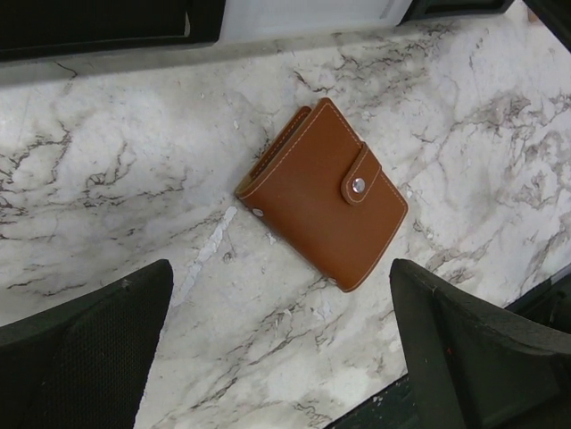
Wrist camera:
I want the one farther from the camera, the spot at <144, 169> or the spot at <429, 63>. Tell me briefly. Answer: My answer is the spot at <429, 63>.
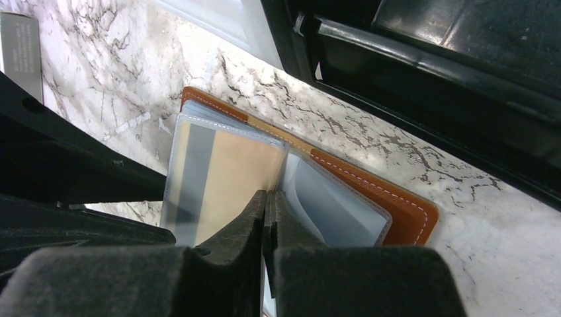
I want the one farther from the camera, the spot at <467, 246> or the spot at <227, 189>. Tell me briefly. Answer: My answer is the spot at <227, 189>.
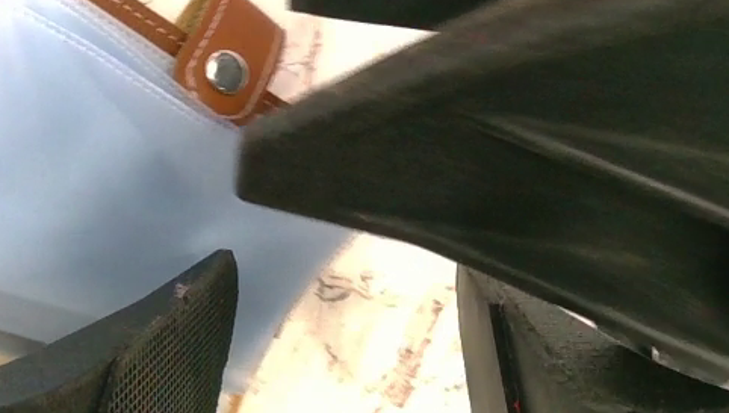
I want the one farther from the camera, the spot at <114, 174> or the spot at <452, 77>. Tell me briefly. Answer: My answer is the spot at <114, 174>.
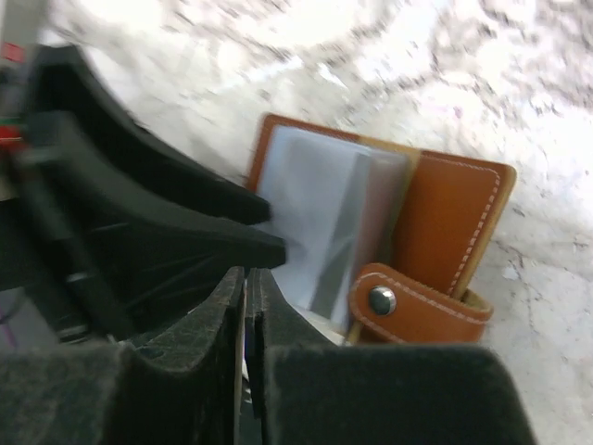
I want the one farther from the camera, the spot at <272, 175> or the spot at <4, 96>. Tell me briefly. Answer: My answer is the spot at <272, 175>.
